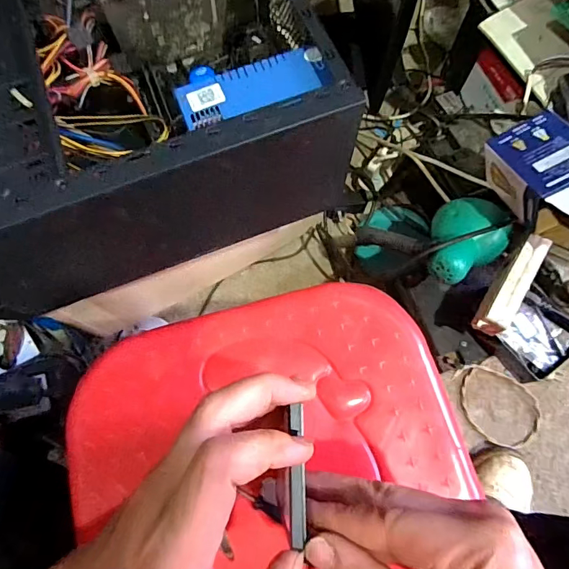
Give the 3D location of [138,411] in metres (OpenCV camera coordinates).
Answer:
(-0.107, 0.091, 0.305)

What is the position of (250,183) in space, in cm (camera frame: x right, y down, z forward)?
(-3.3, -9.3, 39.3)

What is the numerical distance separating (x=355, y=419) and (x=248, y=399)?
0.451 ft

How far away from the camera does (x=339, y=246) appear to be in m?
0.817

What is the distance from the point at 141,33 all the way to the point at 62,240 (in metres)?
0.282

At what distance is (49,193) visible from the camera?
0.308 m

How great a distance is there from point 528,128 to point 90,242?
534 mm

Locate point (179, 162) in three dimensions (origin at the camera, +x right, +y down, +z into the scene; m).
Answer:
(-0.082, -0.094, 0.322)

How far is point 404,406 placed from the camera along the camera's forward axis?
0.312 m

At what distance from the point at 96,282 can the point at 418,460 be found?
348mm

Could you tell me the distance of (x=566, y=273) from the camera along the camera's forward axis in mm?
685

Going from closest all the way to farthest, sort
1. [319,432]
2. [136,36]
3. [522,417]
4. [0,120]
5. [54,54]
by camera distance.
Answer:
[319,432] → [0,120] → [54,54] → [136,36] → [522,417]

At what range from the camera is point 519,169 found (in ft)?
1.778

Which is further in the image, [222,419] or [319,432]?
[319,432]

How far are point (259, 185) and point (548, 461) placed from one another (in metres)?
0.654

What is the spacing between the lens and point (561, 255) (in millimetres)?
691

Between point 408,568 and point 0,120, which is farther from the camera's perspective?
point 0,120

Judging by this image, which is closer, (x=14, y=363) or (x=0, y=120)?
(x=0, y=120)

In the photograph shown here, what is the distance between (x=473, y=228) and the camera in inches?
23.70

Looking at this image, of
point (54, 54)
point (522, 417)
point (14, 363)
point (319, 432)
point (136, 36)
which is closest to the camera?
point (319, 432)

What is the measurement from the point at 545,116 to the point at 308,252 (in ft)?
1.388

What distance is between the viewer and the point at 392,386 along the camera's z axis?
31.6 centimetres

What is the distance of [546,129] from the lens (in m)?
0.540
